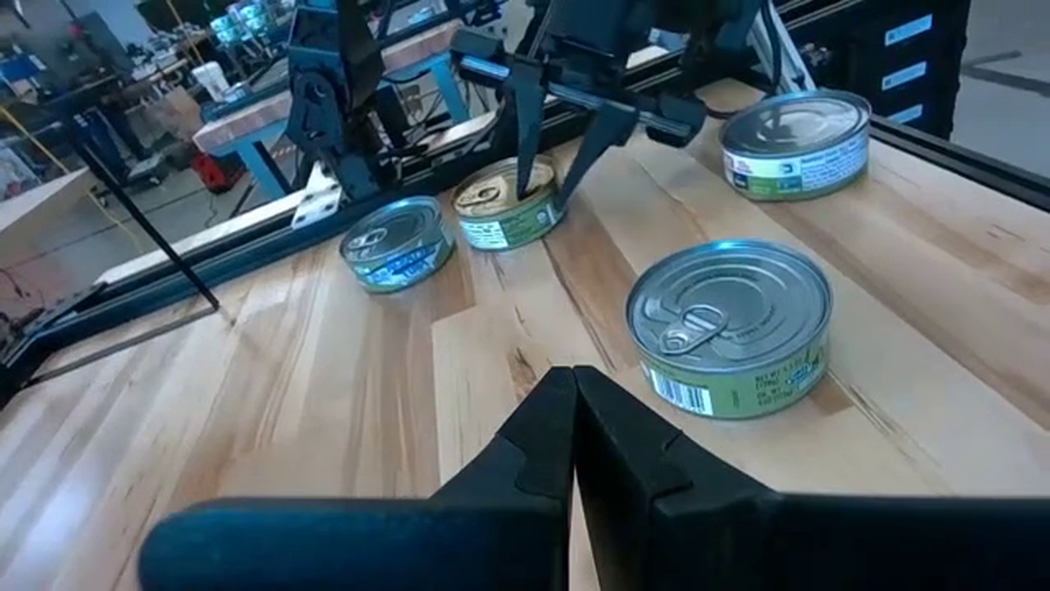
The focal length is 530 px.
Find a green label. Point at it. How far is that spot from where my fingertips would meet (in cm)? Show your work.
Where the fingertips would meet: at (577, 393), depth: about 11.0 cm
Green label: at (758, 389), depth: about 20.7 cm
Ahead = object depth - fingertip depth = 20.7 - 11.0 = 9.7 cm
Right of the fingertips: about 8.0 cm
Down from the fingertips: about 1.6 cm
Distance = sqrt(ahead^2 + right^2 + down^2) = sqrt(9.7^2 + 8.0^2 + 1.6^2) = 12.7 cm
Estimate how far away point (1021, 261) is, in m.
0.235
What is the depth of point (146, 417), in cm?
37.6
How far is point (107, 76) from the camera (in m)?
4.208
